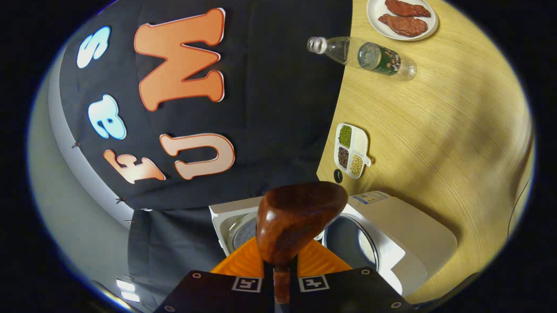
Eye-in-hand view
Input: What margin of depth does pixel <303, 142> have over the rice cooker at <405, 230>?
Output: about 54.5 cm
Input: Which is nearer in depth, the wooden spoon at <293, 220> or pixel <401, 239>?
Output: the wooden spoon at <293, 220>
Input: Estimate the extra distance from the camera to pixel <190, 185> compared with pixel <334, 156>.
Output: about 15.3 cm
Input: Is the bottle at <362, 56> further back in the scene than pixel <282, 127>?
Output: nope
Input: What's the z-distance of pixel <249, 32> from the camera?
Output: about 37.1 cm
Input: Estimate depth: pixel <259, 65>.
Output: about 46.2 cm
